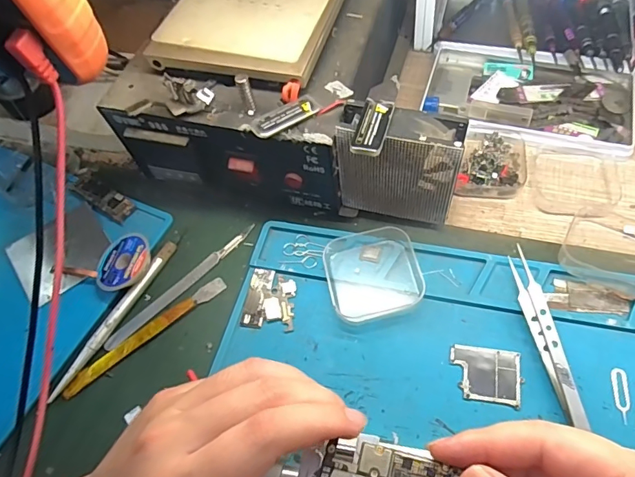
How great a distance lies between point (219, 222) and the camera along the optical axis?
36.7 centimetres

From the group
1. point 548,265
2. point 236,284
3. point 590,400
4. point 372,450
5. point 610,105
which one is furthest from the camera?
point 610,105

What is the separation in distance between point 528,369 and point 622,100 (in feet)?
0.88

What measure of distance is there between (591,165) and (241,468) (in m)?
0.34

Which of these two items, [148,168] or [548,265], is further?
[148,168]

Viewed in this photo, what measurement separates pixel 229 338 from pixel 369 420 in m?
0.11

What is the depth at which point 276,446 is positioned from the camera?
178 millimetres

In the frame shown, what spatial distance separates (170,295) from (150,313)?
0.059ft

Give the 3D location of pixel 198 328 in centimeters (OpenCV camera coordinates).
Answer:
(-8.1, 6.3, 32.3)

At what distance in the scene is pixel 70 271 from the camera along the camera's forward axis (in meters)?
0.35

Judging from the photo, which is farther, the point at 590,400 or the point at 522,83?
the point at 522,83

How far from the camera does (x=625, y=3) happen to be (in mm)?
417

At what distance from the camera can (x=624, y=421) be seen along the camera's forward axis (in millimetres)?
247

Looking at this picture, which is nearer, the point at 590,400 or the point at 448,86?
the point at 590,400

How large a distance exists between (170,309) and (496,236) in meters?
0.24

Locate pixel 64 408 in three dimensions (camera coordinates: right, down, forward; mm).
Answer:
(-163, 111, 307)

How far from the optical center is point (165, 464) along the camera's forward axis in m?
0.18

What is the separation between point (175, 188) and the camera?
38.4 centimetres

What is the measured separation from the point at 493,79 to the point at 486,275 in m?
0.20

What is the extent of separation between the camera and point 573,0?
0.43 metres

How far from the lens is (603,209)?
0.32 meters

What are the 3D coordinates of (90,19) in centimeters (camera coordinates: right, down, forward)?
(-11.3, -11.0, 24.4)

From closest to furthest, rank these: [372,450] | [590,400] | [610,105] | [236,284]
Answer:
[372,450]
[590,400]
[236,284]
[610,105]
